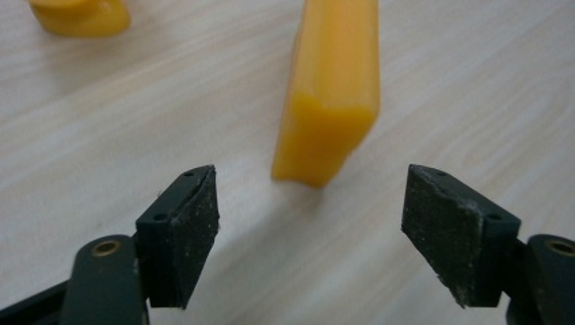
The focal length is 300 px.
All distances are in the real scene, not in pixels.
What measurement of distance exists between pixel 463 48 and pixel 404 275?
180 millimetres

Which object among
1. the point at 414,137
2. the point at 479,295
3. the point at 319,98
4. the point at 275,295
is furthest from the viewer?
the point at 414,137

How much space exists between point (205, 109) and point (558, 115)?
0.793 ft

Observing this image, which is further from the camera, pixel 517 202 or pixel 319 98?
pixel 517 202

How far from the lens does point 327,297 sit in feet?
0.427

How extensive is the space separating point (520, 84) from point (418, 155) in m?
0.118

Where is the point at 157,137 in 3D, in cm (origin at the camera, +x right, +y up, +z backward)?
(-6.4, 1.3, -14.5)

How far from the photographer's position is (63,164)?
13.1cm

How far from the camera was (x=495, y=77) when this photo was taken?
212mm

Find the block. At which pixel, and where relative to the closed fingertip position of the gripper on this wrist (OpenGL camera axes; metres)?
(332, 95), offset (0.005, 0.030, 0.015)

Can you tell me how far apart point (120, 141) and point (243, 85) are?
70 mm

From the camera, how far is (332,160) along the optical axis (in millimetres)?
126

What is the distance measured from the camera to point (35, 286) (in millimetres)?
112

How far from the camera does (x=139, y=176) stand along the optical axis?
0.445 feet

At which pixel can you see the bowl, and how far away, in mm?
[82,16], 161 mm

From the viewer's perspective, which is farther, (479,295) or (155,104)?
(155,104)

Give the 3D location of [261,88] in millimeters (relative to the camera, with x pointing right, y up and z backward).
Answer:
(-15, 43, -169)

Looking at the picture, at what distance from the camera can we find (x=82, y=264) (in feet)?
0.198

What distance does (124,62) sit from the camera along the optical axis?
0.160 metres
